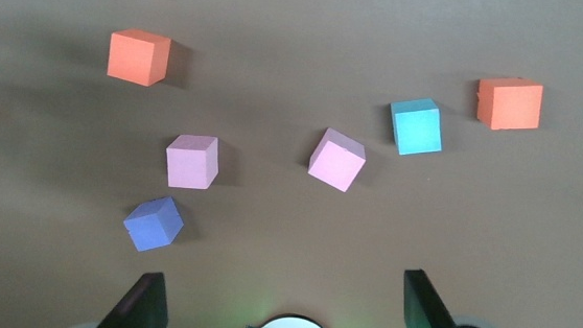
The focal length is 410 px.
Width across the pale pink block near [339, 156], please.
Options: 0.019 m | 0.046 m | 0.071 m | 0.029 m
0.071 m

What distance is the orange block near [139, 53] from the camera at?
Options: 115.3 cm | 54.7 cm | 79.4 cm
54.7 cm

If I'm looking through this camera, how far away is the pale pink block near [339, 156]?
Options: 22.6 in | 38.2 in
22.6 in

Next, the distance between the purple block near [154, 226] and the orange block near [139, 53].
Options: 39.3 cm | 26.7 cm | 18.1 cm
26.7 cm

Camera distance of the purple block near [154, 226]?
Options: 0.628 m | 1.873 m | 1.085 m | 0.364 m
0.628 m

